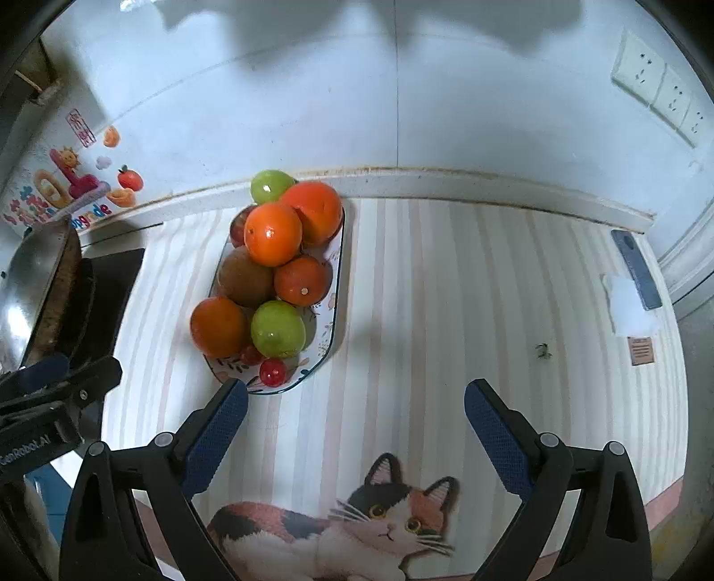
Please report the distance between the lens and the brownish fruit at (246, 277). 0.269 meters
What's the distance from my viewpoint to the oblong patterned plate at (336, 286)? 0.291 meters
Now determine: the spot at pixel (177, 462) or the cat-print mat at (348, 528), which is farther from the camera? The cat-print mat at (348, 528)
